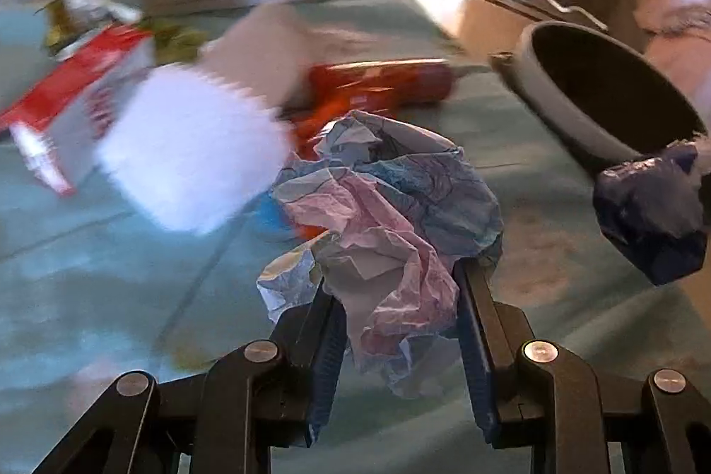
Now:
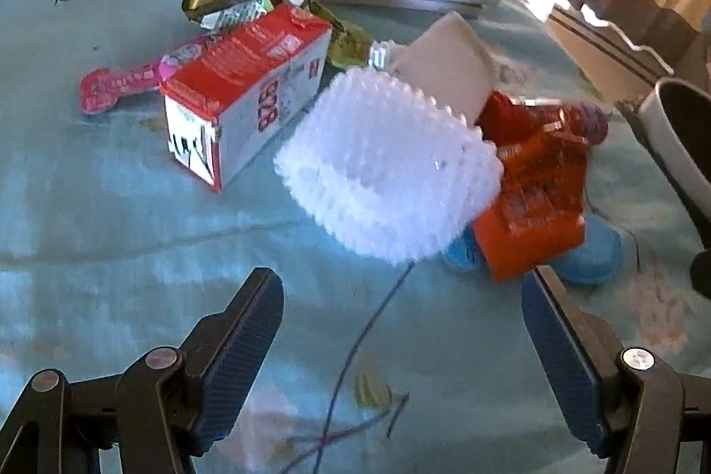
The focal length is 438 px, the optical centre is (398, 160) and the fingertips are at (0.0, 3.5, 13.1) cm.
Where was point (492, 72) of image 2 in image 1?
[319, 47]
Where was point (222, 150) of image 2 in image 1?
[62, 159]
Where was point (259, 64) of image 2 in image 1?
[81, 81]
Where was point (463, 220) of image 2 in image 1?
[251, 188]
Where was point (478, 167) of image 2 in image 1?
[254, 134]
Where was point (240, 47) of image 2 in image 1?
[70, 70]
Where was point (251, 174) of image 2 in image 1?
[96, 176]
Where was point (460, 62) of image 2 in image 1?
[276, 43]
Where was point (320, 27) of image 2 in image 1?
[139, 38]
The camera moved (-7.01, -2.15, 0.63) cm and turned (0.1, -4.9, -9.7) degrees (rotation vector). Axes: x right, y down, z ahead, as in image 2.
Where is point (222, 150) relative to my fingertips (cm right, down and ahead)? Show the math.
Same point in image 1: (62, 159)
Lens distortion: too large to triangulate
Depth by eye ≈ 16.4 cm
Right of the camera ≈ -7.0 cm
Down from the camera ≈ -0.4 cm
Offset = (right, down, depth) − fingertips = (-7.0, -0.4, 16.4) − (0.0, 3.5, 13.1) = (-7.0, -3.9, 3.3) cm
Is that point where the fingertips would close? no
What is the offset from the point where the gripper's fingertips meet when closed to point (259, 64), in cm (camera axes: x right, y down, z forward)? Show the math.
Same point in image 1: (81, 81)
Lens distortion: too large to triangulate
Depth by eye ≈ 17.3 cm
Right of the camera ≈ -5.8 cm
Down from the camera ≈ -4.0 cm
Offset = (right, down, depth) − fingertips = (-5.8, -4.0, 17.3) − (0.0, 3.5, 13.1) = (-5.8, -7.5, 4.2) cm
Is that point where the fingertips would close? no
